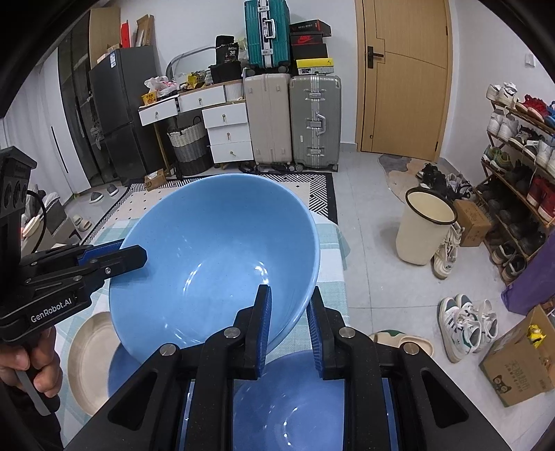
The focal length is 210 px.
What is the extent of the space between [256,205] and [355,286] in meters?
0.891

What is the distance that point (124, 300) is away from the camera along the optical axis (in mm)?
125

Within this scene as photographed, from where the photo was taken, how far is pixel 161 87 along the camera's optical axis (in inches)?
55.81

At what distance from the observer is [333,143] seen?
1609mm

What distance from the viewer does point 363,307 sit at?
87.7 cm

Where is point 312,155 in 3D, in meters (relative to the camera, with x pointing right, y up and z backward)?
(0.218, 0.715, -1.703)

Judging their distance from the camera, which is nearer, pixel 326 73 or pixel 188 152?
pixel 326 73

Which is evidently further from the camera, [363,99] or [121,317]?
[363,99]

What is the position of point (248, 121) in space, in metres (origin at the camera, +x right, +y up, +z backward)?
(-0.325, 0.996, -1.572)

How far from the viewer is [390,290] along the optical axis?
922 mm

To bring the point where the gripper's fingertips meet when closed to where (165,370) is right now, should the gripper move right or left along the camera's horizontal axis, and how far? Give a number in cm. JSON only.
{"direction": "left", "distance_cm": 4.2}

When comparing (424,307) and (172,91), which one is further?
(172,91)

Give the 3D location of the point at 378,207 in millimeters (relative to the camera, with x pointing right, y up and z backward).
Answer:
(642, 226, -1392)

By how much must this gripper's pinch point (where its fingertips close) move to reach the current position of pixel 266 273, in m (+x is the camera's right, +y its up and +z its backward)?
(-0.019, 0.007, -0.056)

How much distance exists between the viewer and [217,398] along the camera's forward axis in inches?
1.78

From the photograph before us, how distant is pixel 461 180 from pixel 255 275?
6.892 feet

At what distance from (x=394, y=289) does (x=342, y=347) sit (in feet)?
3.315

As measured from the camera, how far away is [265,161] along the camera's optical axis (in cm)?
182.4

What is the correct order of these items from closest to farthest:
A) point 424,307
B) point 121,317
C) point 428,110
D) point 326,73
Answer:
point 121,317 < point 424,307 < point 326,73 < point 428,110

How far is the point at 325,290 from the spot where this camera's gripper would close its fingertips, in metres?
0.264

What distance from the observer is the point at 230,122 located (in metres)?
1.575

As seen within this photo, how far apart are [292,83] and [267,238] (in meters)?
1.622

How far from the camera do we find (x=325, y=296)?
1.210 feet

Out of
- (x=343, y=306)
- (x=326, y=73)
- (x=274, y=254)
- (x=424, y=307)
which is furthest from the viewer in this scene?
(x=326, y=73)

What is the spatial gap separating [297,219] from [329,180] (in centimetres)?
161.9

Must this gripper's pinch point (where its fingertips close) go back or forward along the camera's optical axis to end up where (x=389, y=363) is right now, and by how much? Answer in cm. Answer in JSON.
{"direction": "back", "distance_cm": 6.8}

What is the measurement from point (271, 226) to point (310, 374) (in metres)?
0.183
